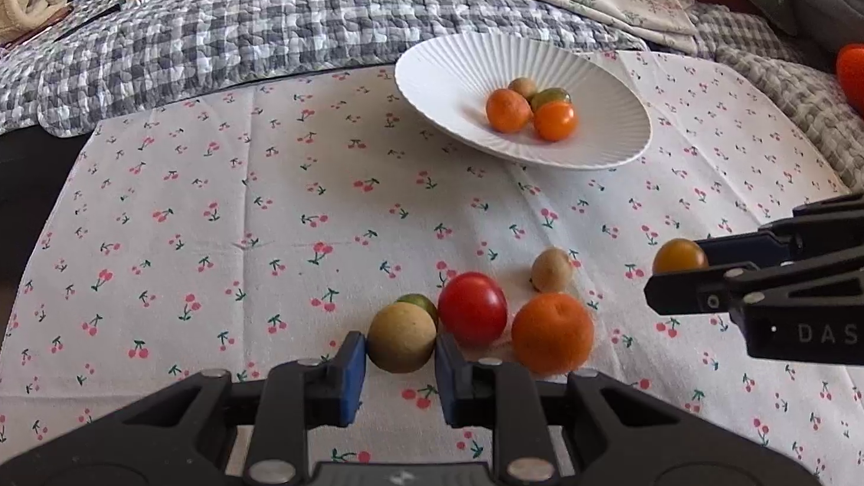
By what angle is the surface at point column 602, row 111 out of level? Roughly 25 degrees.
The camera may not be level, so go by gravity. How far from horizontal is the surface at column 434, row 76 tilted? Roughly 28 degrees.
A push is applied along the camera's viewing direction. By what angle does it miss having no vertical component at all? Roughly 49 degrees.
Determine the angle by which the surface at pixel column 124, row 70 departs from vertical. Roughly 52 degrees.
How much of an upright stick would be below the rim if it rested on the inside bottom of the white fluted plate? Roughly 35 millimeters.
